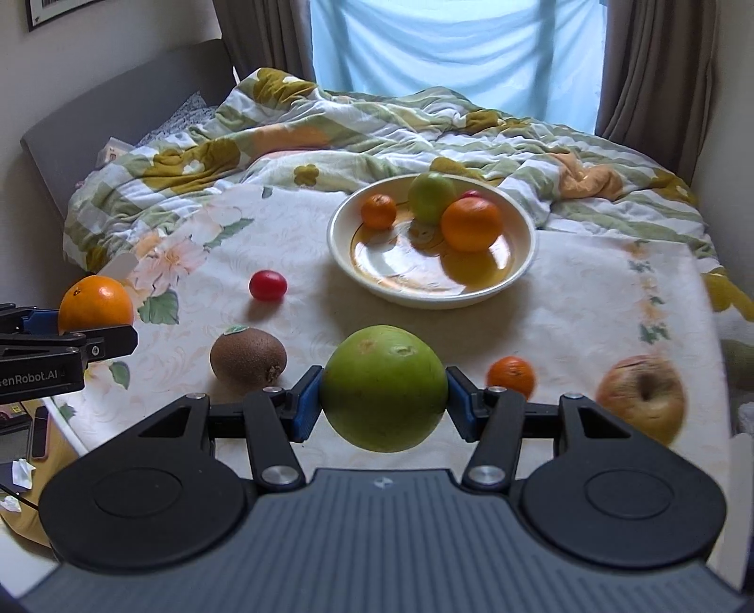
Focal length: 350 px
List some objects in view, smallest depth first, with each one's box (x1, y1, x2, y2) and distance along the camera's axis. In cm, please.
red and yellow apple: [595, 355, 686, 445], 16.5 cm
brown kiwi: [210, 326, 287, 393], 22.4 cm
small red fruit: [249, 270, 287, 301], 29.7 cm
white bowl: [328, 174, 537, 309], 31.8 cm
floral blanket: [64, 68, 754, 389], 89.6 cm
gray curtain: [213, 0, 314, 80], 118.1 cm
patterned pillow: [136, 91, 217, 148], 118.1 cm

